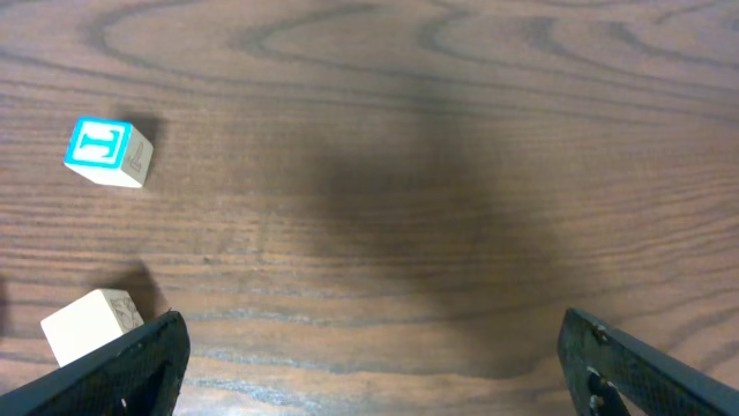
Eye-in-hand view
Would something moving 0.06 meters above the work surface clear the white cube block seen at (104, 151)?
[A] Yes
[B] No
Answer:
A
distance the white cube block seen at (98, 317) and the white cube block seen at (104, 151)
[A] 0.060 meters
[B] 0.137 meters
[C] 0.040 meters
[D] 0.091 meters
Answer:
D
